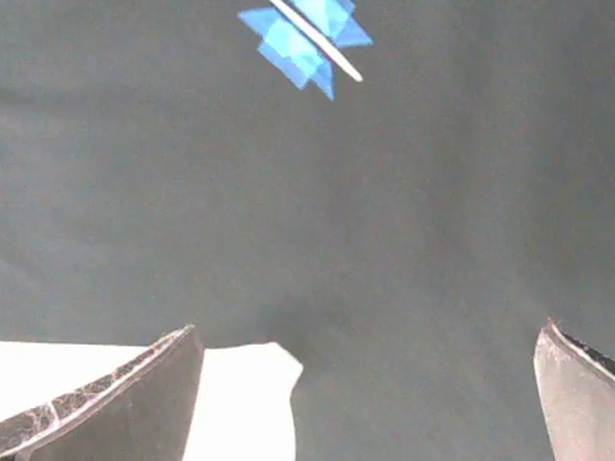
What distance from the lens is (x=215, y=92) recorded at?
0.336m

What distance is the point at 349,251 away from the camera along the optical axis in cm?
31.6

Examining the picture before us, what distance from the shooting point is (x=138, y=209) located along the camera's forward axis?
375mm

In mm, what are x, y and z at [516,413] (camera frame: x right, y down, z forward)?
(107, 94, 289)

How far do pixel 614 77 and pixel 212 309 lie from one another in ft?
0.822

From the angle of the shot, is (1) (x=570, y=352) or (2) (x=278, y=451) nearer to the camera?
(1) (x=570, y=352)

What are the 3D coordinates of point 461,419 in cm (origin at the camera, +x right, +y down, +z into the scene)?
(8.2, 10.1, 30.3)

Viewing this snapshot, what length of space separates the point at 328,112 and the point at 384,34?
0.048 m

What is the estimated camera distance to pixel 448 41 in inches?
10.83

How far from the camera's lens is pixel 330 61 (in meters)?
0.303

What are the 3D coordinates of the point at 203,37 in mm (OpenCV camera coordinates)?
(-55, -105, 334)

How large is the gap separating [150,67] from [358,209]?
0.148m

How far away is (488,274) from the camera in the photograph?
0.284m

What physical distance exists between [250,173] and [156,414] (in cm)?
22.6

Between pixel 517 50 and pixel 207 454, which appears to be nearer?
pixel 517 50

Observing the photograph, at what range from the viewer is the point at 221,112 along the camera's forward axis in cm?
33.6

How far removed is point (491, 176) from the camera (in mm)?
276

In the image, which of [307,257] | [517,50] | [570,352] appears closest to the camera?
[570,352]

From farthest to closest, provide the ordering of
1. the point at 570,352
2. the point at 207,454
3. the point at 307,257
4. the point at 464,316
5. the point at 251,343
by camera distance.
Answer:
the point at 207,454, the point at 251,343, the point at 307,257, the point at 464,316, the point at 570,352

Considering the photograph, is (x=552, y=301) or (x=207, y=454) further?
(x=207, y=454)

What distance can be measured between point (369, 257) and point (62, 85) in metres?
0.221

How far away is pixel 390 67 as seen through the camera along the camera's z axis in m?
0.290

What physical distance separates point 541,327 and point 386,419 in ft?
0.338
